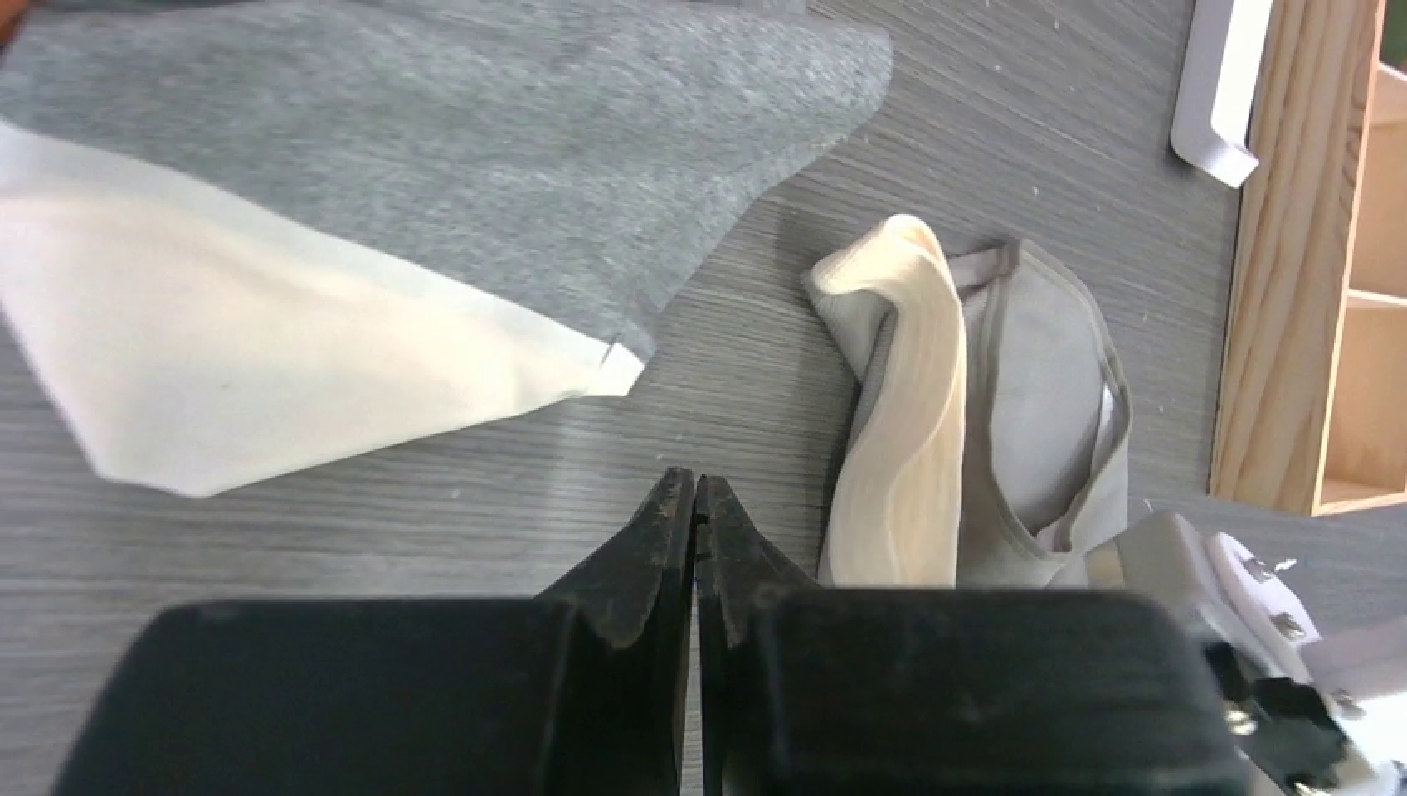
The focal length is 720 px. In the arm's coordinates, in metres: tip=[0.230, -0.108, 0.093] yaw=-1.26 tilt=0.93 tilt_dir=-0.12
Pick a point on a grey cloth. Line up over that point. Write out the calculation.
Grey cloth: at (540, 145)
Going straight down, the gripper lands at: (566, 448)
Error right in the image ≈ -0.014 m
Error up in the image ≈ 0.083 m
Image right, in the arm's axes = (cos(yaw), sin(yaw)) = (cos(-1.26), sin(-1.26)) = (0.306, -0.952)
Image up, in the arm's axes = (-sin(yaw), cos(yaw)) = (0.952, 0.306)
Move = error right × image right + error up × image up = -0.014 × (0.306, -0.952) + 0.083 × (0.952, 0.306) = (0.075, 0.039) m
Goal = tip + move = (0.230, -0.108) + (0.075, 0.039) = (0.305, -0.069) m
Length of the move = √(0.075² + 0.039²) = 0.085 m
Lined up to begin with (within 0.02 m)? 0.085 ≥ 0.02, so no
